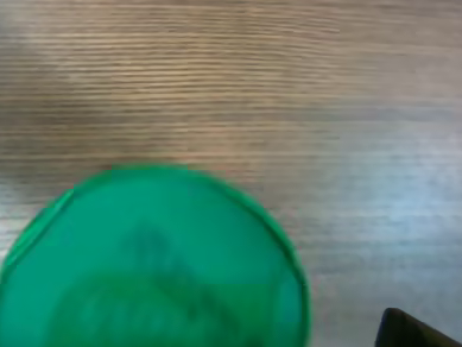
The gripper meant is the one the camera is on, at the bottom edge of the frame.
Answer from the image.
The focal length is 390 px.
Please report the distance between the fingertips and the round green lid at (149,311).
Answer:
2.2 cm
